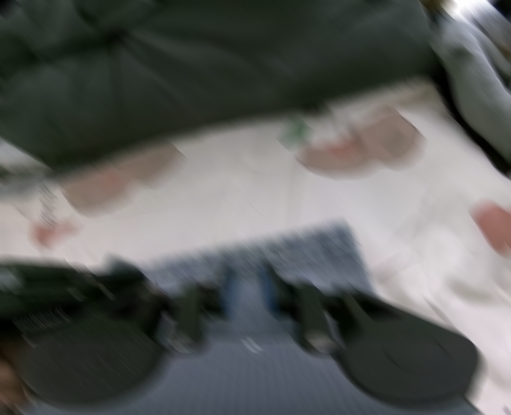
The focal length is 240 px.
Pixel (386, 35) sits 184 millimeters from the camera.
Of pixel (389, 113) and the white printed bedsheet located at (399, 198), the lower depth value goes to the white printed bedsheet located at (399, 198).
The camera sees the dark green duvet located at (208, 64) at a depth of 234 millimeters.
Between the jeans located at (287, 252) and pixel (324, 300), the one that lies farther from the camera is the jeans located at (287, 252).
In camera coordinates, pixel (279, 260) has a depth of 141 millimeters.
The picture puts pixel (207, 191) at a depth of 227 millimeters.
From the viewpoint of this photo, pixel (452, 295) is 146 millimeters away.
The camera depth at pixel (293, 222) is 193 millimeters.
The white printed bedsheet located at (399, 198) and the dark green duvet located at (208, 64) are 259 millimeters apart.
